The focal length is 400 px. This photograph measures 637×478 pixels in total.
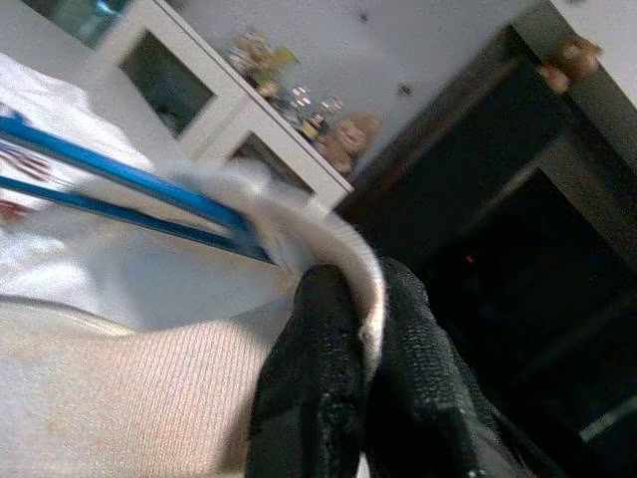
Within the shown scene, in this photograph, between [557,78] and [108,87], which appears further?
[557,78]

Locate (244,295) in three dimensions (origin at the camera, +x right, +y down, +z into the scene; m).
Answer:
(-0.019, 0.016, 0.104)

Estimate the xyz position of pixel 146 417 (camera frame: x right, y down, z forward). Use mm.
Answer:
(-37, 39, 86)

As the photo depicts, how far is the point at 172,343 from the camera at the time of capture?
9.4cm

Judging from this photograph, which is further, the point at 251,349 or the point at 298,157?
the point at 298,157

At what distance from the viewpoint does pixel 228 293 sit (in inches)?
4.20

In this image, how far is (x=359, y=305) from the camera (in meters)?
0.070

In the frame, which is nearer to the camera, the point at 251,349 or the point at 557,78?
the point at 251,349

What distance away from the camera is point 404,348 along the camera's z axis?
0.200 ft

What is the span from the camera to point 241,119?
3.571ft

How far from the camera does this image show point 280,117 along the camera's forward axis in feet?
3.569

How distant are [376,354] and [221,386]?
0.125ft

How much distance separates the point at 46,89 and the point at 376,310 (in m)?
0.611

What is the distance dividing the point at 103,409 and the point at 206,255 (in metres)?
0.043

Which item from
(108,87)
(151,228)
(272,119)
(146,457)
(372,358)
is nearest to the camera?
(372,358)

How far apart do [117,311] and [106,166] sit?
56 millimetres

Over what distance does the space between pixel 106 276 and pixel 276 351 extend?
3.30 inches

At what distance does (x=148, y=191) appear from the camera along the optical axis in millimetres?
86

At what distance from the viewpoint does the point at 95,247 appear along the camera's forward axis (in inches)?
4.98

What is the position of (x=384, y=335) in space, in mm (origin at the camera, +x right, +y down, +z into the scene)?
(10, 16, 63)

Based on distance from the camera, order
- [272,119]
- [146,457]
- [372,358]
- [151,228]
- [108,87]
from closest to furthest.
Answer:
[372,358] < [146,457] < [151,228] < [108,87] < [272,119]

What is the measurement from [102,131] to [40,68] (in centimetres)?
16.0

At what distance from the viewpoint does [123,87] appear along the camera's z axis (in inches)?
33.58
